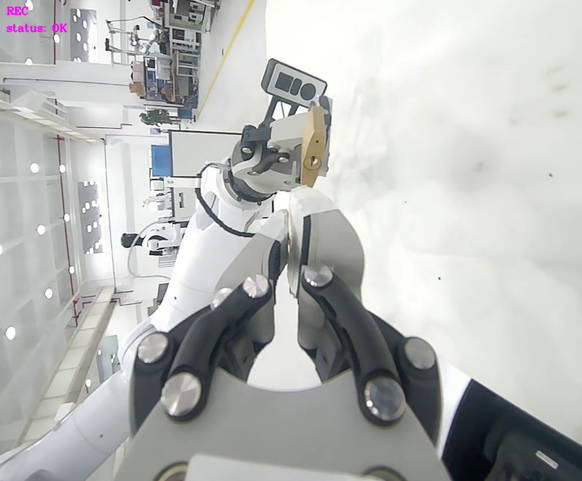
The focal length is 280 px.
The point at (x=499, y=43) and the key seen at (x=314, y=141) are 6.6 in apart.
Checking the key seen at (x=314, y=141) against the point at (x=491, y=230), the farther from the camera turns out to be the point at (x=491, y=230).
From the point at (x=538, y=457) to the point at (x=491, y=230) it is 27.1 in.
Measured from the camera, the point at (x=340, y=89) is 14.8 in away.
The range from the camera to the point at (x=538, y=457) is 23.2 in.
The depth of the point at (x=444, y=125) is 9.6 in.
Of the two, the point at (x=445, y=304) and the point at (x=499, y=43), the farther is the point at (x=445, y=304).
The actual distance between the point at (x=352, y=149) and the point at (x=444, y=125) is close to 5.5 in.
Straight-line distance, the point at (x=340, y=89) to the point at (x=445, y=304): 11.9 in.
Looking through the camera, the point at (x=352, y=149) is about 14.6 in away.
